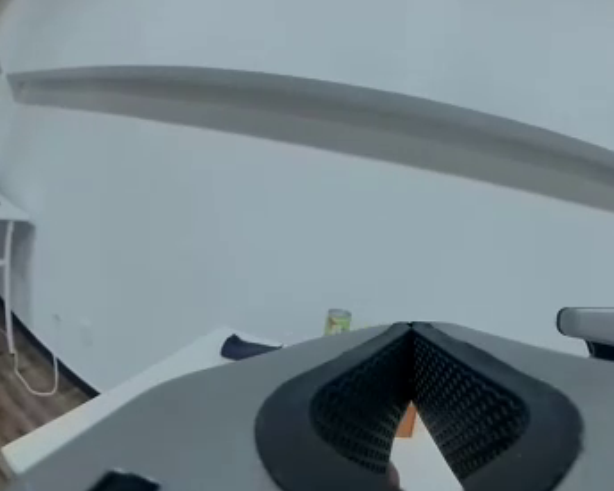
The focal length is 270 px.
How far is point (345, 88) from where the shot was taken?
0.68 metres

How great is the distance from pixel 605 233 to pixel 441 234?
659 mm

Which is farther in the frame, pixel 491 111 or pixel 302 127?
pixel 302 127

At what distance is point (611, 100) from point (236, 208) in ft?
4.32

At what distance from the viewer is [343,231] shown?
2.782ft

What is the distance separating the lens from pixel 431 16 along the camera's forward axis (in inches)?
22.06

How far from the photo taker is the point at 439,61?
56.6 cm

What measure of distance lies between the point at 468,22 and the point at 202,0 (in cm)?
94.6

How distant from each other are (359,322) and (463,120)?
0.71m

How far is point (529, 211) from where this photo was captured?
26.33 inches

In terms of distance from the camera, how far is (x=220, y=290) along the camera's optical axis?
98.1 centimetres

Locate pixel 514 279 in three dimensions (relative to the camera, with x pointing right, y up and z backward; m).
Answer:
(0.650, -0.141, -0.703)

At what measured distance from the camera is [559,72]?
1.477 ft

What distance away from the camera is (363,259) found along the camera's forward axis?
2.747 ft

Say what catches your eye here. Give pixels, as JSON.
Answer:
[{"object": "box", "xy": [407, 422]}]

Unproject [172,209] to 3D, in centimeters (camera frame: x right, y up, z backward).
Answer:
(-49.8, 11.5, -102.0)
